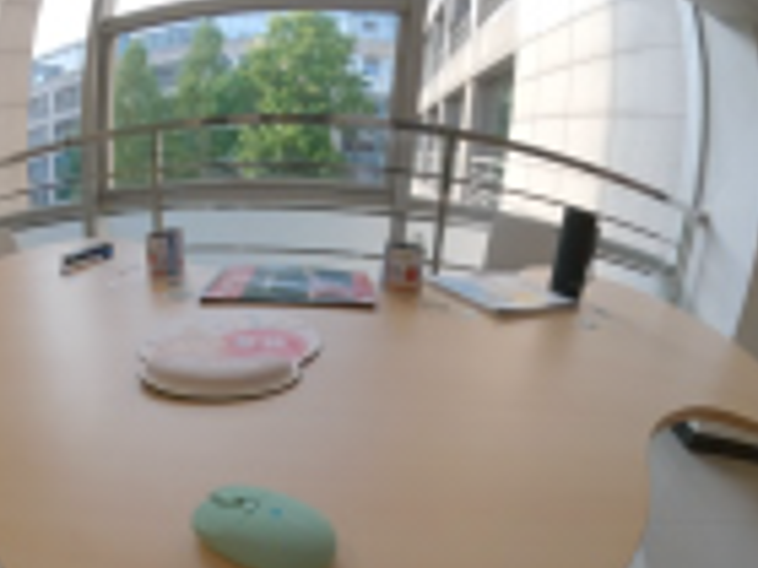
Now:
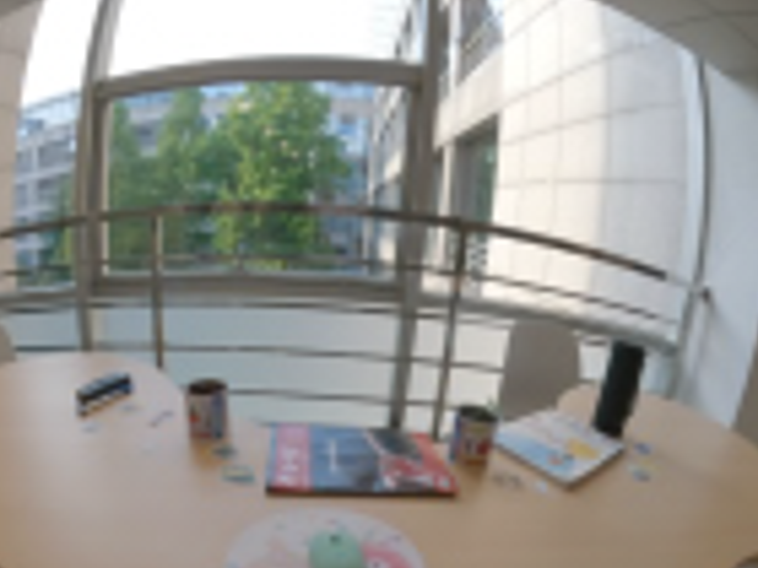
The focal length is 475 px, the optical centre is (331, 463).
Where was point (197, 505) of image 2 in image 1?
[137, 312]
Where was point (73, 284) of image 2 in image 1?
[80, 198]
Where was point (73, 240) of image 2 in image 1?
[80, 158]
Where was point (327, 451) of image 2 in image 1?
[265, 279]
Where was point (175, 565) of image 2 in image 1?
[103, 343]
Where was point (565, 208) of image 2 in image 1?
[575, 140]
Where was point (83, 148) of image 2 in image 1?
[90, 78]
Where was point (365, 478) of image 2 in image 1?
[293, 295]
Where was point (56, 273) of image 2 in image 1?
[66, 189]
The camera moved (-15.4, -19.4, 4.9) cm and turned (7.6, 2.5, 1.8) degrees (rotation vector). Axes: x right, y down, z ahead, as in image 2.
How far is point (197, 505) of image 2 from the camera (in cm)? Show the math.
In image 1: (137, 312)
Lens distortion: too large to triangulate
Estimated depth ≈ 63.0 cm
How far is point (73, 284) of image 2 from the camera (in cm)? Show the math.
In image 1: (80, 198)
Lens distortion: too large to triangulate
Estimated depth ≈ 202.3 cm
